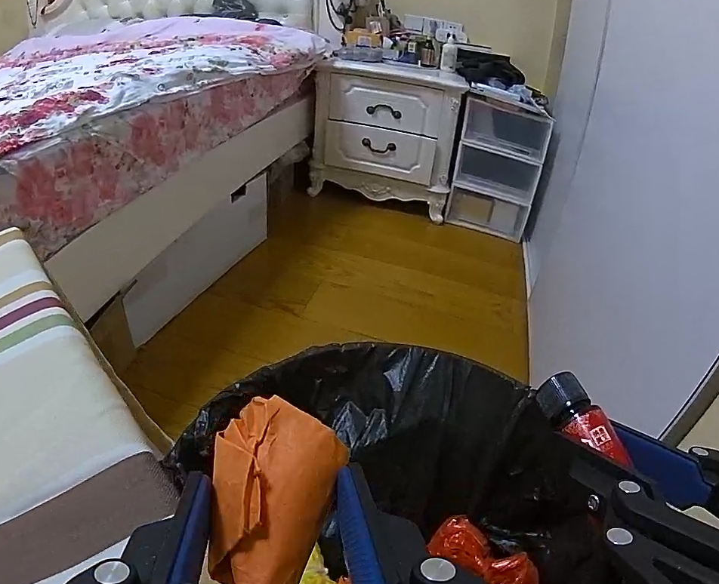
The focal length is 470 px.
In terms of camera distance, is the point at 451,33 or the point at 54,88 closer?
the point at 54,88

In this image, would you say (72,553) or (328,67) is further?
(328,67)

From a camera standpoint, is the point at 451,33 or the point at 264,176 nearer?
the point at 264,176

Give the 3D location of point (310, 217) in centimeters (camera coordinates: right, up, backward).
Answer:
(-17.2, 27.4, -168.5)

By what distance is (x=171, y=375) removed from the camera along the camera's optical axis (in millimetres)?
988

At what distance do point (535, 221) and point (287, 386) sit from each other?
5.390 ft

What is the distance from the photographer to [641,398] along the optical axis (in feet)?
1.670

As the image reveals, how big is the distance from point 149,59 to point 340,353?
3.789ft

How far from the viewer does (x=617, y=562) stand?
0.076 metres

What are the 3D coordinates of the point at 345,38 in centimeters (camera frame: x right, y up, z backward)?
(-1.1, 106.9, -174.4)

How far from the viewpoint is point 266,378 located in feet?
0.933

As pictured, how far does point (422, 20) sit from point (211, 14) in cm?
87.0

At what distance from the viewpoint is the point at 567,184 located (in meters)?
1.266

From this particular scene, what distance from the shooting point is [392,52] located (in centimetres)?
167.4

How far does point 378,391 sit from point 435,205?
1503mm

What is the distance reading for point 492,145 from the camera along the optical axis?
5.259ft

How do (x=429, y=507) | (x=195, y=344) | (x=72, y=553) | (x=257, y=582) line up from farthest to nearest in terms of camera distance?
(x=195, y=344) → (x=429, y=507) → (x=72, y=553) → (x=257, y=582)

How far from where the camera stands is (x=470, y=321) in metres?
1.303

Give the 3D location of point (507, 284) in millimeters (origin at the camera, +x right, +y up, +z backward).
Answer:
(495, 36, -1494)

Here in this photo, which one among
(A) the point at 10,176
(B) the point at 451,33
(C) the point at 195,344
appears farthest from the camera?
(B) the point at 451,33

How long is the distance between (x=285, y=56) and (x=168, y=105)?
1.855 feet

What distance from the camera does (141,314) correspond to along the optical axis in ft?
3.296

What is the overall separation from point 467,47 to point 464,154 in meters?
0.464
